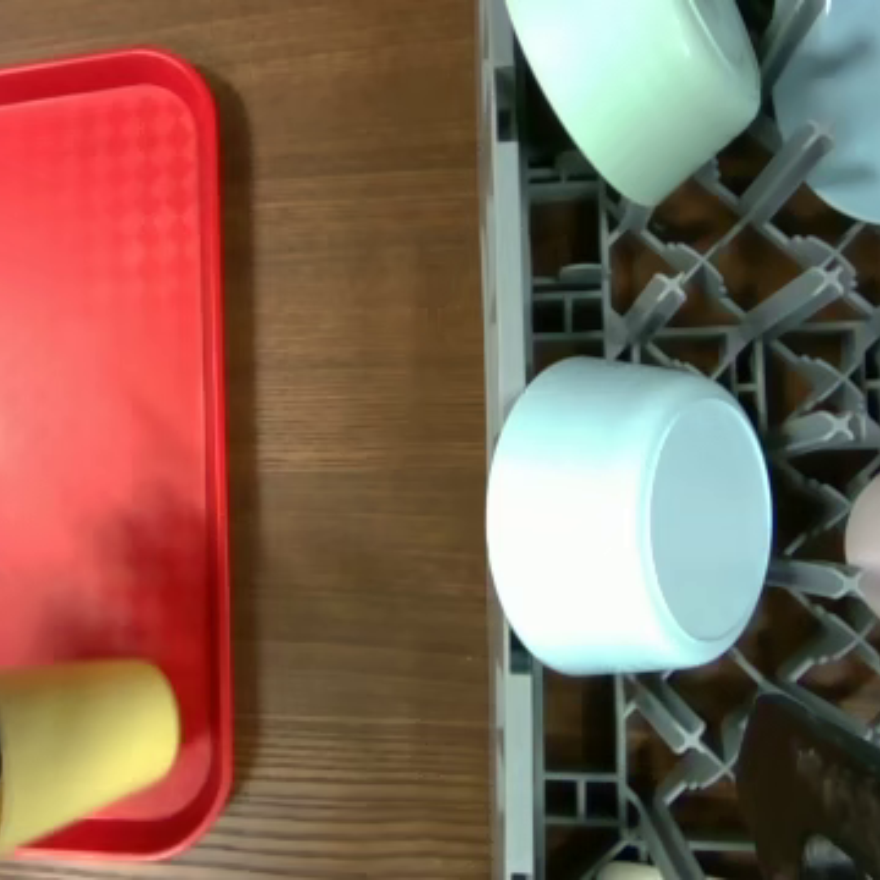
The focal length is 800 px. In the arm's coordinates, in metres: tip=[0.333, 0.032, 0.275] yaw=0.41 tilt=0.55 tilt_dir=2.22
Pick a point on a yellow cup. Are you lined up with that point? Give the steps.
Yellow cup: pixel (86, 719)
Spot straight below the gripper: (449, 576)
Error right in the picture ~ -0.143 m
Error up in the picture ~ -0.053 m
Picture right, in the arm's axes = (cos(yaw), sin(yaw)) = (cos(0.41), sin(0.41)) = (0.917, 0.399)
Picture up, in the arm's axes = (-sin(yaw), cos(yaw)) = (-0.399, 0.917)
Move = error right * picture right + error up * picture up = -0.143 * (0.917, 0.399) + (-0.053) * (-0.399, 0.917) = (-0.110, -0.106) m
Goal = tip + move = (0.333, 0.032) + (-0.110, -0.106) = (0.223, -0.074) m
Distance to move = sqrt((-0.110)**2 + (-0.106)**2) = 0.153 m
Lined up (within 0.02 m)? 0.153 >= 0.02, so no
